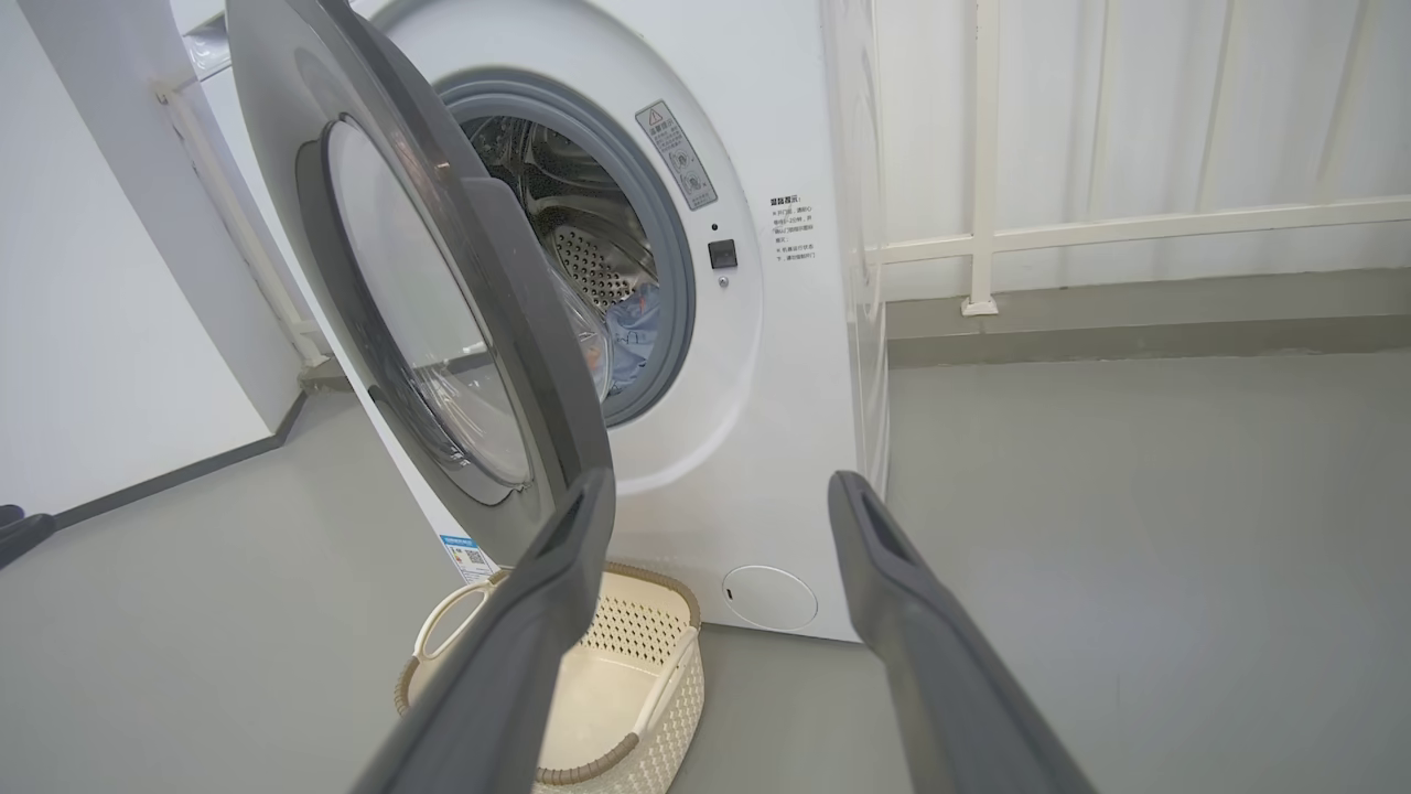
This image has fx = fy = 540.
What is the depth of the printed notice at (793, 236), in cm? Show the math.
True span ≈ 4.5 cm
Edge pixels: (790, 195), (796, 260)
Apparent span = √((796 − 790)² + (260 − 195)²) = 65 px
Depth = focal length × true span / apparent span = 540 × 4.5 / 65 = 37.4 cm
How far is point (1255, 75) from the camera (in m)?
0.840
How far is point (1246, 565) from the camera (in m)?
0.580
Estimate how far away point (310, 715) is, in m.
0.664
